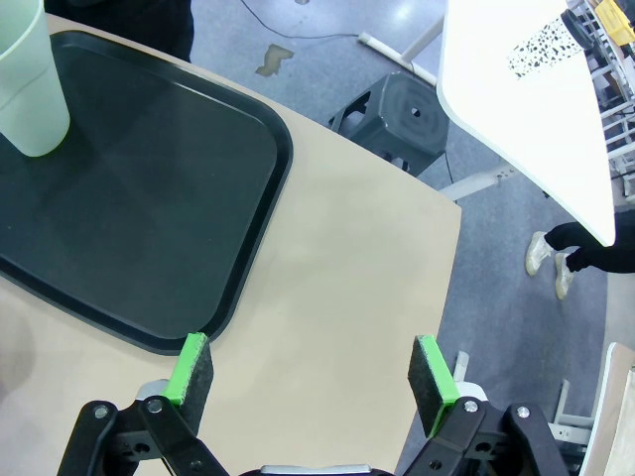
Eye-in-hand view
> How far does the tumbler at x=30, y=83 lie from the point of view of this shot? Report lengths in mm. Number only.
187
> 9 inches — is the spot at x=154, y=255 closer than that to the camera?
No.
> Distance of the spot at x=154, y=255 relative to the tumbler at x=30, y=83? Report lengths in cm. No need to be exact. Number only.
19
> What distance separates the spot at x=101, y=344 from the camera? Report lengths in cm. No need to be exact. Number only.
27
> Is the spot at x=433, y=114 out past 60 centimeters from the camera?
Yes.
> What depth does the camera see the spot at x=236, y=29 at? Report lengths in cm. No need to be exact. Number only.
132
